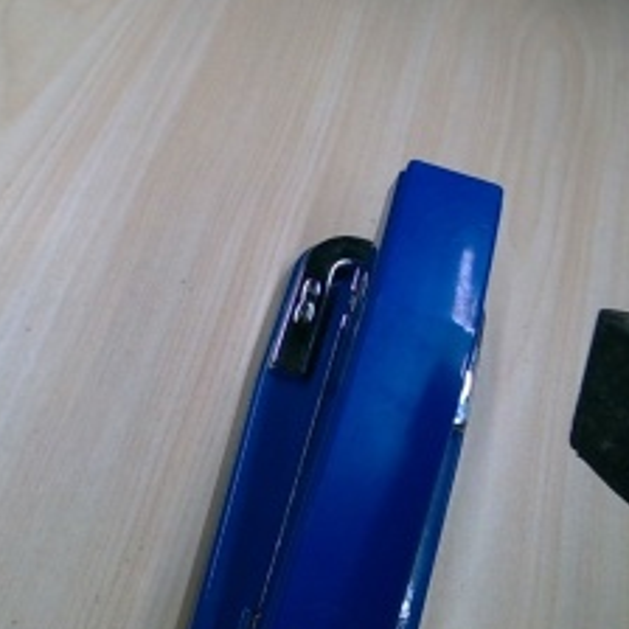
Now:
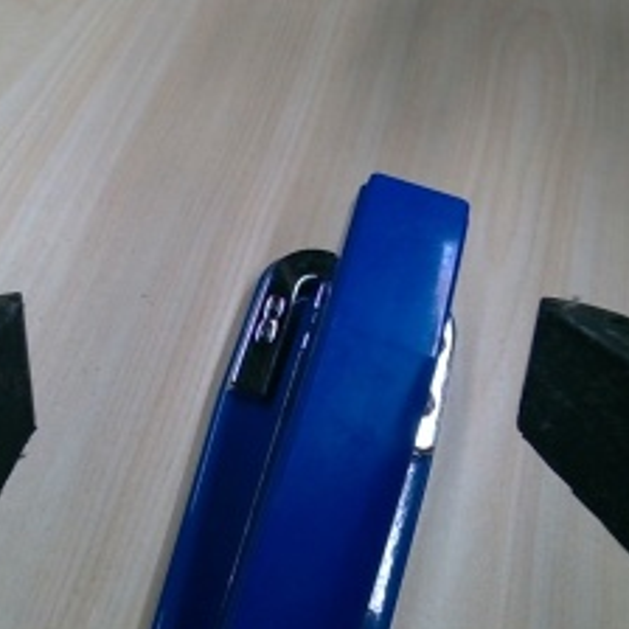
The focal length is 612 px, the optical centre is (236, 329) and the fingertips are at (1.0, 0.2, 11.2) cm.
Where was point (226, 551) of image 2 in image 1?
[273, 515]
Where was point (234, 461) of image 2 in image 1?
[275, 438]
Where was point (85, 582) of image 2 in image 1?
[134, 551]
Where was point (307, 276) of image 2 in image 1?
[341, 261]
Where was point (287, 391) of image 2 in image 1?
[327, 370]
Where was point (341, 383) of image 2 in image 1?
[384, 359]
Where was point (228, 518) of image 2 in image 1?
[273, 487]
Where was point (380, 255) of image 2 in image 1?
[419, 238]
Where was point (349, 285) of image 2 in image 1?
[391, 266]
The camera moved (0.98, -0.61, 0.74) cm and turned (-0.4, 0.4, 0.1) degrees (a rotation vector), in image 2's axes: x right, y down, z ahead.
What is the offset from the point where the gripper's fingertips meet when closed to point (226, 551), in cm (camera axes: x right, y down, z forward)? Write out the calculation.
Match in image 1: (273, 515)
Lens distortion: small
Corrected for the turn = (273, 515) rotated by (0.4, -0.4, -0.1) degrees = (269, 510)
Disparity in x = 269 − 226 = 43 px
Pixels from centre = 269 − 236 = 33 px
Depth = (focal length × move right − pixels from centre × move ahead) ÷ disparity = (612 × 0.98 − 33 × 0.74) ÷ 43 = (599.76 − 24.42) ÷ 43 = 575.34 ÷ 43 = 13.4 cm
Right of the camera = (x − centre x) × depth ÷ focal length = (226 − 236) × 13.4 ÷ 612 = -0.2 cm
Down from the camera = (y − centre y) × depth ÷ focal length = (551 − 329) × 13.4 ÷ 612 = 4.9 cm
From the fingertips = (right, down, depth) − fingertips = (-0.2, 4.9, 13.4) − (1.0, 0.2, 11.2) = (-1.2, 4.7, 2.2) cm
Is that point where the fingertips would close? no
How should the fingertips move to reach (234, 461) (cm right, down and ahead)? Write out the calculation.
Match in image 1: (275, 438)
Lens distortion: small
Corrected for the turn = (275, 438) rotated by (0.4, -0.4, -0.1) degrees = (271, 433)
Disparity in x = 271 − 234 = 37 px
Pixels from centre = 271 − 236 = 35 px
Depth = (focal length × move right − pixels from centre × move ahead) ÷ disparity = (612 × 0.98 − 35 × 0.74) ÷ 37 = (599.76 − 25.9) ÷ 37 = 573.86 ÷ 37 = 15.5 cm
Right of the camera = (x − centre x) × depth ÷ focal length = (234 − 236) × 15.5 ÷ 612 = -0.1 cm
Down from the camera = (y − centre y) × depth ÷ focal length = (461 − 329) × 15.5 ÷ 612 = 3.3 cm
From the fingertips = (right, down, depth) − fingertips = (-0.1, 3.3, 15.5) − (1.0, 0.2, 11.2) = (-1.1, 3.1, 4.3) cm
Is that point where the fingertips would close? no
